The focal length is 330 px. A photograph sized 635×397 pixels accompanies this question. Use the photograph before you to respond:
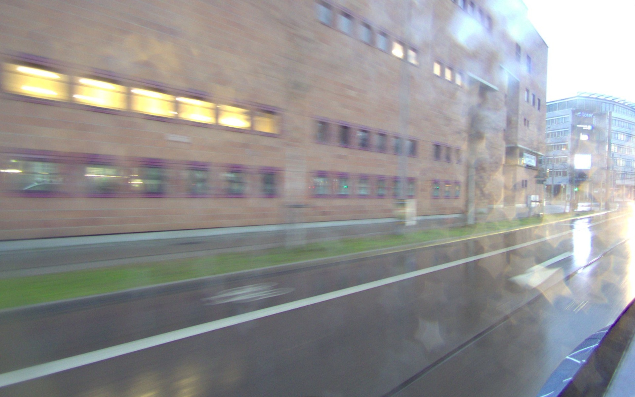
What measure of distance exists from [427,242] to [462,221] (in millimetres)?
7058

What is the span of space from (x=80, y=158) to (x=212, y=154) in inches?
127

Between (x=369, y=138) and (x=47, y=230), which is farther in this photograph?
(x=369, y=138)

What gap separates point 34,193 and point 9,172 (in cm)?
59

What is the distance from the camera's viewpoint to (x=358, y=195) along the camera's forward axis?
13970mm

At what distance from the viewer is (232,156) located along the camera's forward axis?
1027 centimetres

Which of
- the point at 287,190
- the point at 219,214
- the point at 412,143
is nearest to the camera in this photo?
the point at 219,214

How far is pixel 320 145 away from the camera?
12.6 m

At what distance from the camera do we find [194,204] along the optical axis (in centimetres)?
956

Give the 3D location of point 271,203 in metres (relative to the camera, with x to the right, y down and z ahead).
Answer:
(-1.44, 0.30, 11.21)

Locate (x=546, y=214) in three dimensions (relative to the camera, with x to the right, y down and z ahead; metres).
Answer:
(16.55, 1.38, 23.31)

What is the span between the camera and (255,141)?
424 inches

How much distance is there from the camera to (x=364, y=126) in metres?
14.1

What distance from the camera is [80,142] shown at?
780cm

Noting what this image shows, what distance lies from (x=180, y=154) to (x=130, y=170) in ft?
4.38

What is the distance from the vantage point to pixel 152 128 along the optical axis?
8.80 meters

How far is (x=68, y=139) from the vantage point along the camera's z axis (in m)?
7.65

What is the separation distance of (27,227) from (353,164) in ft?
34.3

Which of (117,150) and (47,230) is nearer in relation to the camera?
(47,230)

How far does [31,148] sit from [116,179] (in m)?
1.77

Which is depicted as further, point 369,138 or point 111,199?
point 369,138

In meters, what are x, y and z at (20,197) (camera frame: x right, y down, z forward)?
(-6.37, 0.06, 7.14)

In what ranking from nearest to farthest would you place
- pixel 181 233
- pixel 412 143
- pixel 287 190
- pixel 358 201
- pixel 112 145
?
pixel 112 145, pixel 181 233, pixel 287 190, pixel 358 201, pixel 412 143
